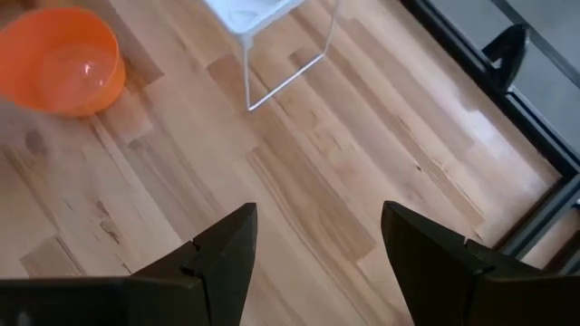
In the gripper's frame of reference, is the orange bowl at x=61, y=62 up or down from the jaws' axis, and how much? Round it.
up by 5 cm
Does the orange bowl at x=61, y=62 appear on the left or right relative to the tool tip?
left
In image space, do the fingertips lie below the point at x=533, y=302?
no
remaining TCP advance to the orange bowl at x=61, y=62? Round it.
26 cm
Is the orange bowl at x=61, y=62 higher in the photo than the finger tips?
yes
